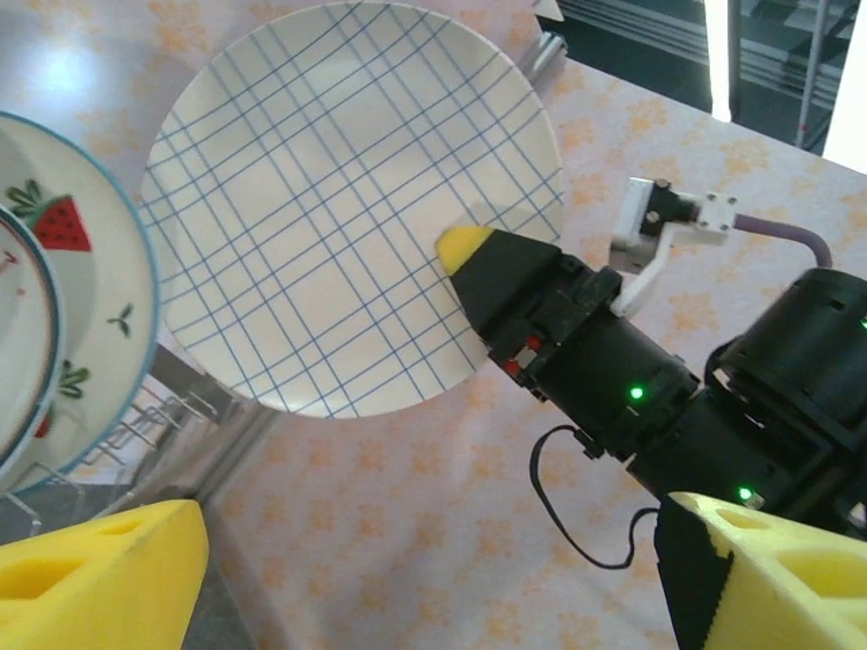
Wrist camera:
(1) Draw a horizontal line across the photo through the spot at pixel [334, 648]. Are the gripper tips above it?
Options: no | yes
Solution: yes
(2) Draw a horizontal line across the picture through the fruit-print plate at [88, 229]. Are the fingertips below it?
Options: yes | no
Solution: yes
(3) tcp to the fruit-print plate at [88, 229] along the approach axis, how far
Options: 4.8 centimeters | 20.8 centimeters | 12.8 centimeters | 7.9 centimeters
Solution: 20.8 centimeters
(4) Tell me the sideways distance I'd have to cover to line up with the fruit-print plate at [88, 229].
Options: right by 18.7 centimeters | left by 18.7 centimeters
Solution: left by 18.7 centimeters
